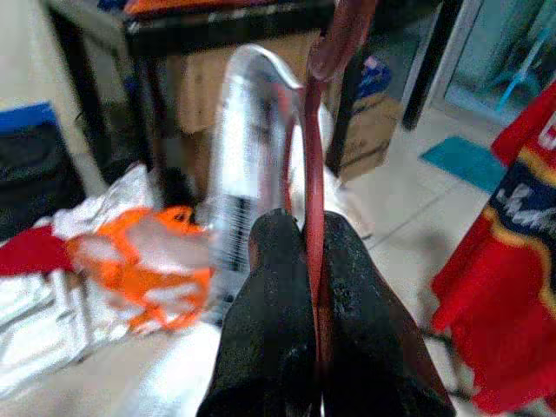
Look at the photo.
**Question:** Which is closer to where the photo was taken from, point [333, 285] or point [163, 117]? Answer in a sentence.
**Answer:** Between point [333, 285] and point [163, 117], the lens is nearest to point [333, 285].

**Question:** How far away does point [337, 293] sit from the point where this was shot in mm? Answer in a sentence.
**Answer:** The picture puts point [337, 293] at a depth of 64 millimeters.

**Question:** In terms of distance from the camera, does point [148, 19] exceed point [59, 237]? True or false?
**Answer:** false

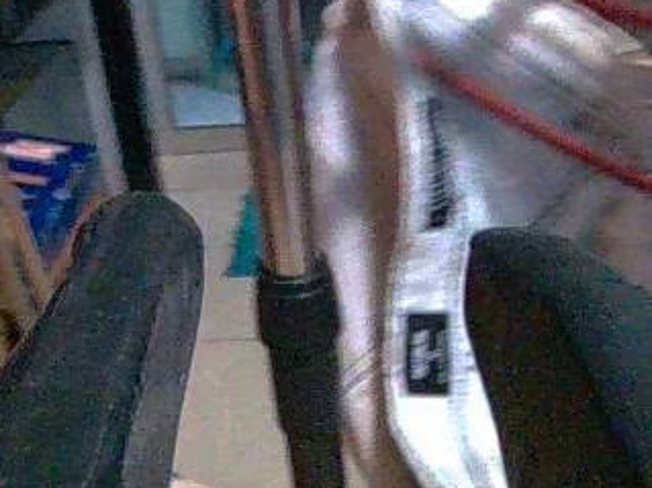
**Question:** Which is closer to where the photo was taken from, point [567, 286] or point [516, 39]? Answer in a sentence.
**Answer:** Between point [567, 286] and point [516, 39], the lens is nearest to point [567, 286].

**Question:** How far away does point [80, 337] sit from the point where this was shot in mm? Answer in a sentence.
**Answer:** The picture puts point [80, 337] at a depth of 69 millimeters.

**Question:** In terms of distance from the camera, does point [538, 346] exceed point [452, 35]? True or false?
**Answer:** false

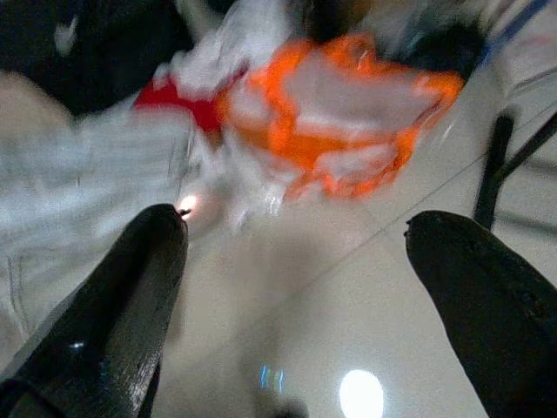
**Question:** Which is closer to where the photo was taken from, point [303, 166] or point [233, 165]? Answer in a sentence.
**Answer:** Between point [303, 166] and point [233, 165], the lens is nearest to point [303, 166].

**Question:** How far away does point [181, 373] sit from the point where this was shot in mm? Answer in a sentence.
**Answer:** The picture puts point [181, 373] at a depth of 778 millimeters.

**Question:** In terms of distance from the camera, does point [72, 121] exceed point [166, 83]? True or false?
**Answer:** true

